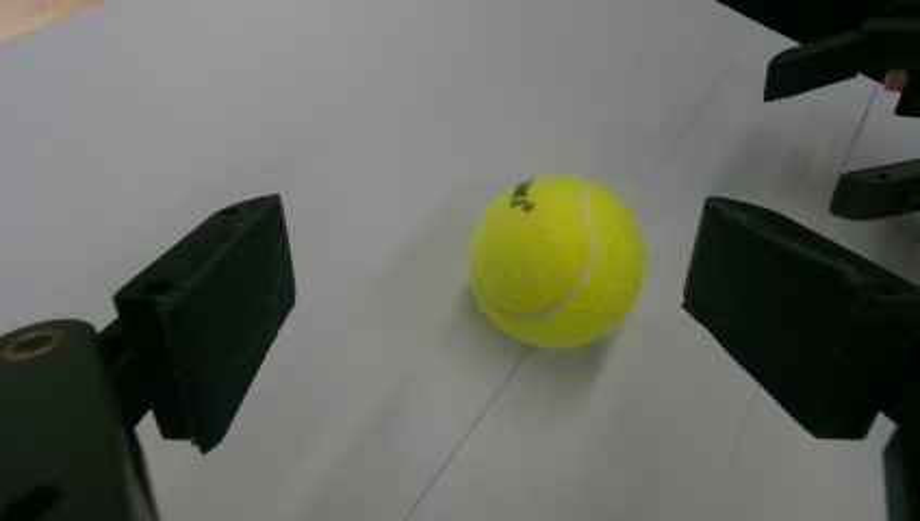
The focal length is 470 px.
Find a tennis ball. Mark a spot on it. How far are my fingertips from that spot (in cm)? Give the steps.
Where the fingertips would meet: at (480, 240), depth: about 10.8 cm
Tennis ball: at (556, 252), depth: about 15.5 cm
Forward = object depth - fingertip depth = 15.5 - 10.8 = 4.7 cm
Right of the fingertips: about 2.7 cm
Down from the fingertips: about 0.2 cm
Distance = sqrt(forward^2 + right^2 + down^2) = sqrt(4.7^2 + 2.7^2 + 0.2^2) = 5.4 cm
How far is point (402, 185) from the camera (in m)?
0.234
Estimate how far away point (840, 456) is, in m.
0.201
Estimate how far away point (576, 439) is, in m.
0.186
